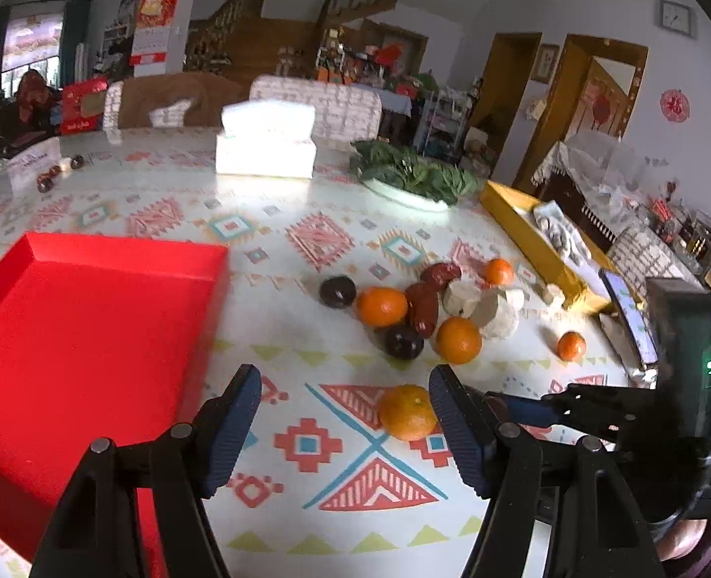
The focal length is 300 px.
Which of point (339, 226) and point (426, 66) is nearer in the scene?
point (339, 226)

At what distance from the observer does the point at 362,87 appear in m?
2.350

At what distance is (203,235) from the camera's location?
263 mm

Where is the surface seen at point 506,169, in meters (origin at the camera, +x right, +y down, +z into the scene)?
(1.573, -1.230, 2.694)

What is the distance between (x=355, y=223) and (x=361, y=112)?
671 mm

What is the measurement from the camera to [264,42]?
8.900 feet

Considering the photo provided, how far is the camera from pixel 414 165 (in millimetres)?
422

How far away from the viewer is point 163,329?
0.573ft

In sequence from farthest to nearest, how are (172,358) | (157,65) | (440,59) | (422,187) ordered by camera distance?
(440,59)
(157,65)
(422,187)
(172,358)

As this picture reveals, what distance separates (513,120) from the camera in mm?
2546

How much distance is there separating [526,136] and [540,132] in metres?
0.214

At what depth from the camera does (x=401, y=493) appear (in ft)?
0.450

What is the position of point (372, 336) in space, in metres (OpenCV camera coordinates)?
(0.013, 0.035, 0.222)

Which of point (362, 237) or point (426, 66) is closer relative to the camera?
point (362, 237)

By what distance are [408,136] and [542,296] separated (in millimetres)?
3995

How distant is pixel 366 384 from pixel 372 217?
0.772 feet

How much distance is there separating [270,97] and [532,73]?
2.934m

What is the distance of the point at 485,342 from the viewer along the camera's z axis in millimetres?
246

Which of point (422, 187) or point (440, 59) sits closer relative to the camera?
point (422, 187)

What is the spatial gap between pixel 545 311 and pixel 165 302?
1.257 feet

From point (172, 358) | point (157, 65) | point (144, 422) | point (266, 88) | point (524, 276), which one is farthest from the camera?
point (157, 65)

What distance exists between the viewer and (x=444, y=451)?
6.36 inches

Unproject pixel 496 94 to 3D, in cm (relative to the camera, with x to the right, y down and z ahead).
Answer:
(173.9, -235.2, 283.0)
